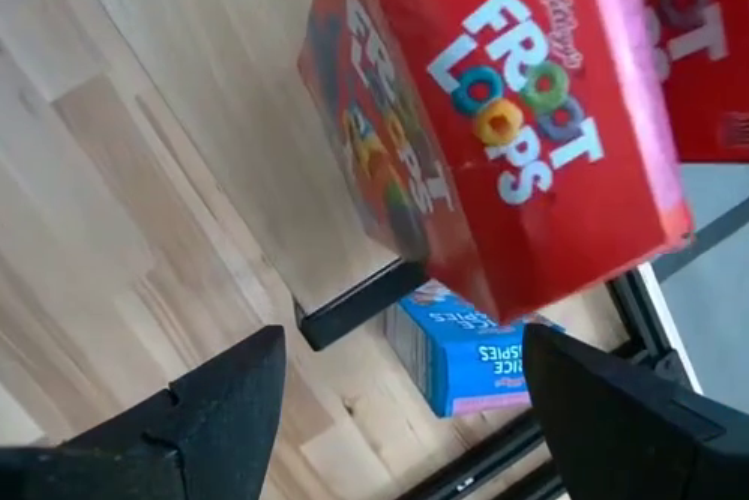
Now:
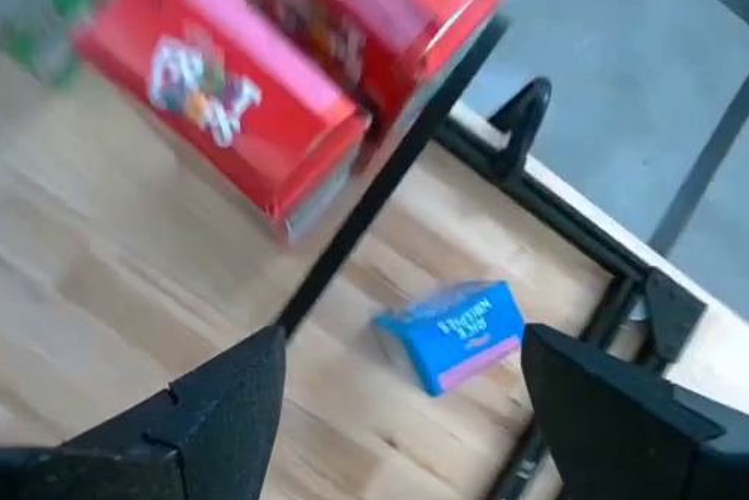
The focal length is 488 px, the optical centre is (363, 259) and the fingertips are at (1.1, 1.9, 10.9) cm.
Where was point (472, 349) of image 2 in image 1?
[500, 387]
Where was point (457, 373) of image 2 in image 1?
[472, 403]
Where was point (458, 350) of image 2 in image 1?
[488, 383]
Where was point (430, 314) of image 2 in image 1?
[465, 324]
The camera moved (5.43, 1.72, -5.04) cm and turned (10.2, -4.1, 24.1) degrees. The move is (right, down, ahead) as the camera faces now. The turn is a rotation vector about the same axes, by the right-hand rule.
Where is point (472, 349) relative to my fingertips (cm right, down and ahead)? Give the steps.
In image 1: (500, 387)
Lens distortion: small
Without the rotation = (500, 387) rotated by (-10.2, 4.1, -24.1) degrees = (609, 405)
Shift in x = 609 − 472 = 137 px
Pixels from centre = 609 − 363 = 246 px
Depth = (focal length × move right − pixels from centre × move ahead) / shift = (488 × 5.43 − 246 × (-5.04)) / 137 = (2649.84 − (-1239.84)) / 137 = 3889.68 / 137 = 28.4 cm
Right of the camera = (x − centre x) × depth / focal length = (472 − 363) × 28.4 / 488 = 6.3 cm
Down from the camera = (y − centre y) × depth / focal length = (349 − 259) × 28.4 / 488 = 5.2 cm
From the fingertips = (right, down, depth) − fingertips = (6.3, 5.2, 28.4) − (1.1, 1.9, 10.9) = (5.2, 3.3, 17.5) cm
Between the fingers? no
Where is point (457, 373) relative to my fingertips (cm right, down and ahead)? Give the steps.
In image 1: (472, 403)
Lens distortion: small
Without the rotation = (472, 403) rotated by (-10.2, 4.1, -24.1) degrees = (590, 434)
Shift in x = 590 − 457 = 133 px
Pixels from centre = 590 − 363 = 227 px
Depth = (focal length × move right − pixels from centre × move ahead) / shift = (488 × 5.43 − 227 × (-5.04)) / 133 = (2649.84 − (-1144.08)) / 133 = 3793.92 / 133 = 28.5 cm
Right of the camera = (x − centre x) × depth / focal length = (457 − 363) × 28.5 / 488 = 5.5 cm
Down from the camera = (y − centre y) × depth / focal length = (373 − 259) × 28.5 / 488 = 6.7 cm
From the fingertips = (right, down, depth) − fingertips = (5.5, 6.7, 28.5) − (1.1, 1.9, 10.9) = (4.4, 4.8, 17.6) cm
Between the fingers? no
